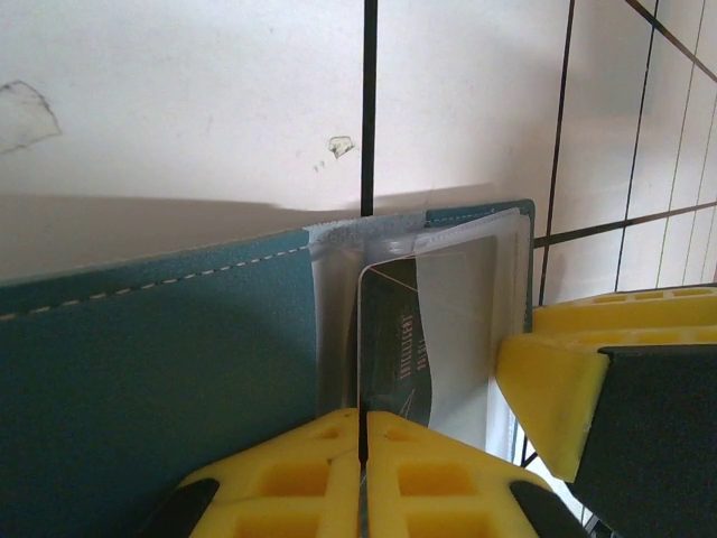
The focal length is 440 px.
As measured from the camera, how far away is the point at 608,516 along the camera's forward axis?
0.102 m

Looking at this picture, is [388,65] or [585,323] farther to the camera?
[585,323]

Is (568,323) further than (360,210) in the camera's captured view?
Yes

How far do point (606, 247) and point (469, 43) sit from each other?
0.497ft

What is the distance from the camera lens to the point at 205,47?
0.228ft

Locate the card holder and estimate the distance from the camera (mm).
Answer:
(156,370), 65 mm

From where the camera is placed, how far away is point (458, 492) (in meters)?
0.069

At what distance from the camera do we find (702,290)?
0.144 m

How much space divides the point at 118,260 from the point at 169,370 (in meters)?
0.018

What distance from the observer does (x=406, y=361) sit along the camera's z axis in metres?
0.107

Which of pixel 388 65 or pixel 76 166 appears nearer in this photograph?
pixel 76 166

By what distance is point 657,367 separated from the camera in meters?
0.092

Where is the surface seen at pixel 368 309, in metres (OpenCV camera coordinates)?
(0.002, 0.008, 0.095)

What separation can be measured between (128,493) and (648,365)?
0.330 feet

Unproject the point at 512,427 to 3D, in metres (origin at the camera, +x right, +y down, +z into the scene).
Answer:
(0.060, 0.060, 0.170)

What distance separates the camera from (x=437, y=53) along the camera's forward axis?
108mm

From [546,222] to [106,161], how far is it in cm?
15.1

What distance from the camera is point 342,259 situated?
9.1cm
